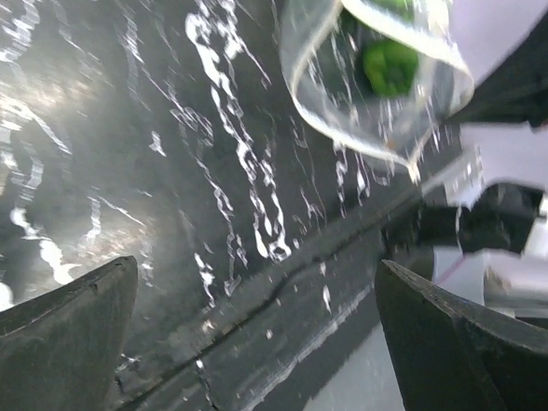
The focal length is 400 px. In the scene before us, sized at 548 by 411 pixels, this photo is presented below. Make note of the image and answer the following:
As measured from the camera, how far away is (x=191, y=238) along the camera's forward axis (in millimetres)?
304

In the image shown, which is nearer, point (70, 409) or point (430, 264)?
point (70, 409)

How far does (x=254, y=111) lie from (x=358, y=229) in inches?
8.04

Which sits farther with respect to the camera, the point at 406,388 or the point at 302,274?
the point at 302,274

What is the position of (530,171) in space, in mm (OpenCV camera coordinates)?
(462, -60, 737)

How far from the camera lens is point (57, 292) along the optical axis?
0.103 m

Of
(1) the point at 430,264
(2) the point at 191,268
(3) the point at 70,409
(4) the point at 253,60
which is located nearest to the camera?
(3) the point at 70,409

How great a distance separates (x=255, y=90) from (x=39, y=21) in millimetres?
174

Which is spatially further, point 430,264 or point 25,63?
point 430,264

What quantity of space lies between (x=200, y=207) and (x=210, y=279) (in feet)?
0.188

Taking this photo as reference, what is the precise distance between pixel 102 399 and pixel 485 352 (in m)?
0.103

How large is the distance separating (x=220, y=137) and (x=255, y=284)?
13.1 centimetres

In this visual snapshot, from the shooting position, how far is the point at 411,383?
113 millimetres

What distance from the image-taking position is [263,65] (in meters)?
0.364

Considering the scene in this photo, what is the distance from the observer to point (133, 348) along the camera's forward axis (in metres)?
0.268

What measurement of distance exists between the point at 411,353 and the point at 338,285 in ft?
1.115

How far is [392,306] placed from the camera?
5.04 inches

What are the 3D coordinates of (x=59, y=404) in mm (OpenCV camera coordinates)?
(-49, 46, 89)

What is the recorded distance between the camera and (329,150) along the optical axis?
436 mm

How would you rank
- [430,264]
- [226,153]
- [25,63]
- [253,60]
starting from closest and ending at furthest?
[25,63]
[226,153]
[253,60]
[430,264]

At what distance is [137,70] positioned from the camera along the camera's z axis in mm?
274

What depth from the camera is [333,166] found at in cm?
44.1

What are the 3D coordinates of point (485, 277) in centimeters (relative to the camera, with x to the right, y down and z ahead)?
(42.6, 14.5, 82.0)
